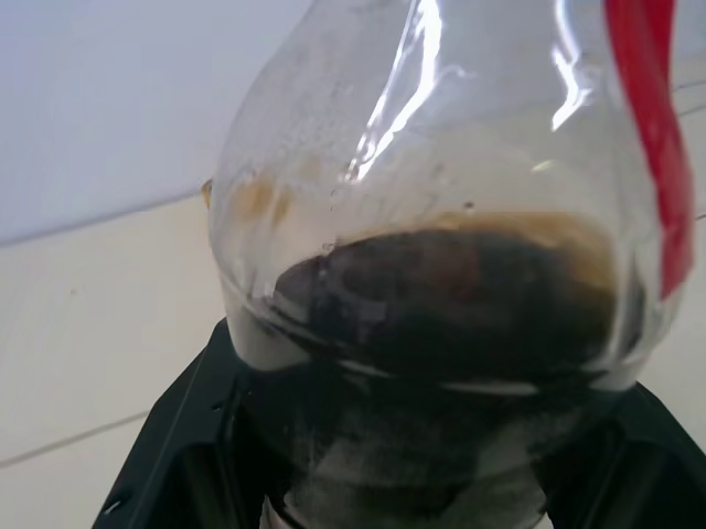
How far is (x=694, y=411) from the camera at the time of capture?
216 mm

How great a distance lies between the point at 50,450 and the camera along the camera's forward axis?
0.28 metres

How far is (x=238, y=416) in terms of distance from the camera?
6.4 cm

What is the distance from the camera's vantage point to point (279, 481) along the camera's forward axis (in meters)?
0.07

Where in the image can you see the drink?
[441, 292]

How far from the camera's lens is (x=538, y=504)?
7.2 centimetres

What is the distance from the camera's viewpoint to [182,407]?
0.212 ft
